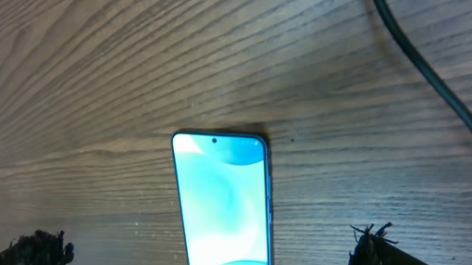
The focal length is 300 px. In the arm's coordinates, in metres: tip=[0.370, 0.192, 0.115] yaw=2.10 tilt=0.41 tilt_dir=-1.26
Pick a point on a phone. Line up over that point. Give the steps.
Phone: at (219, 158)
Where the gripper would land: (283, 133)
Offset right in the image: about -0.043 m
Offset up in the image: about -0.022 m
Image right, in the arm's axes = (cos(yaw), sin(yaw)) = (cos(2.10), sin(2.10)) = (-0.505, 0.863)
Image up, in the arm's axes = (-sin(yaw), cos(yaw)) = (-0.863, -0.505)
Move = offset right * image right + offset up * image up = -0.043 * (-0.505, 0.863) + (-0.022) * (-0.863, -0.505) = (0.041, -0.026) m
Target = tip + move = (0.370, 0.192) + (0.041, -0.026) = (0.411, 0.166) m
Distance to move = sqrt(0.041^2 + (-0.026)^2) = 0.049 m
Lined up before moving (within 0.02 m)? 0.049 >= 0.02, so no
